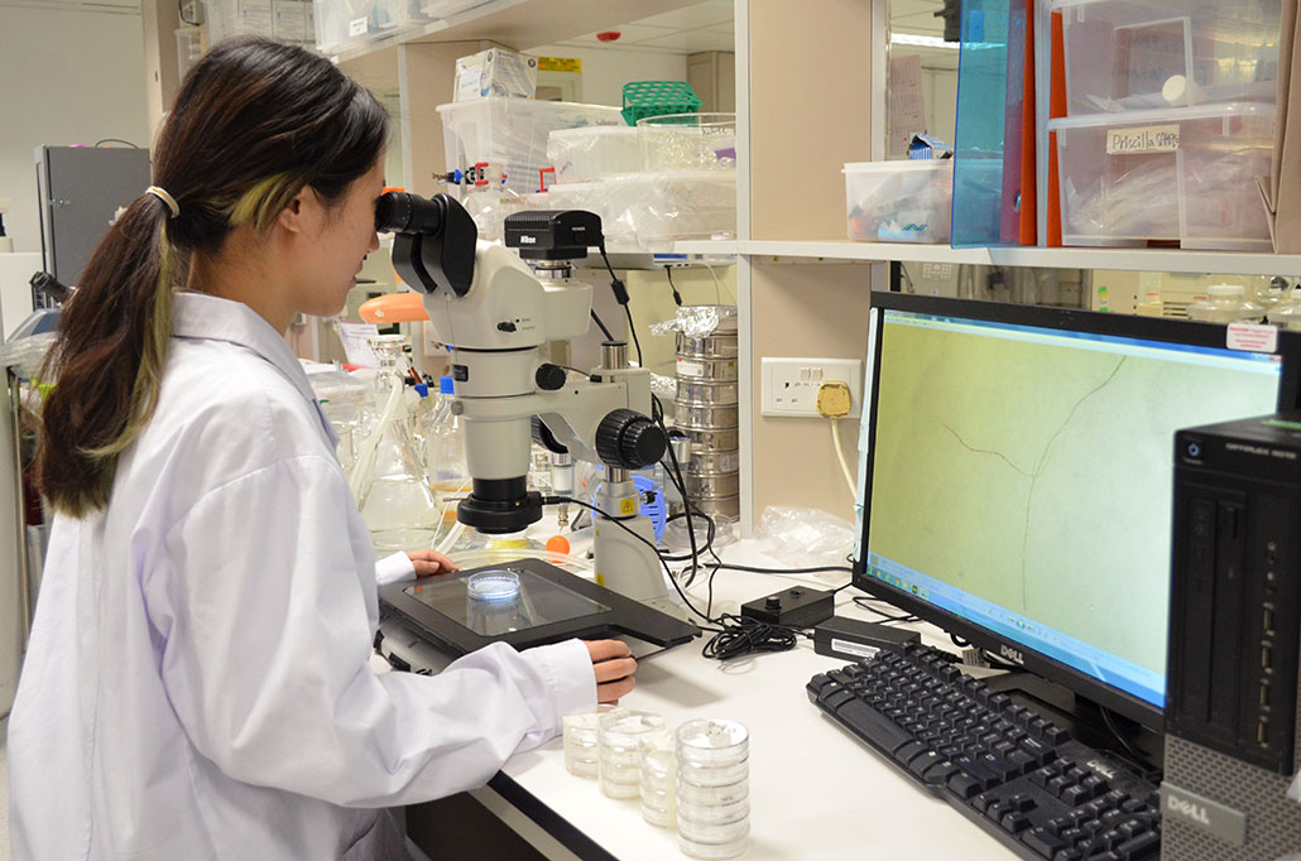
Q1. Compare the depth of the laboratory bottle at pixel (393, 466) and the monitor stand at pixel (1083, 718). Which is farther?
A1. the laboratory bottle

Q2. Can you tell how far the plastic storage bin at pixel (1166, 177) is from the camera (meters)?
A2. 1.725 m

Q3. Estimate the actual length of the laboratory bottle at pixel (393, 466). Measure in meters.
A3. 0.322 m

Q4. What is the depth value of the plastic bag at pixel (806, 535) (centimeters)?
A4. 233.3 cm

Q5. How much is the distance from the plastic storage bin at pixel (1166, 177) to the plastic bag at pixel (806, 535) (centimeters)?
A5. 79.9 cm

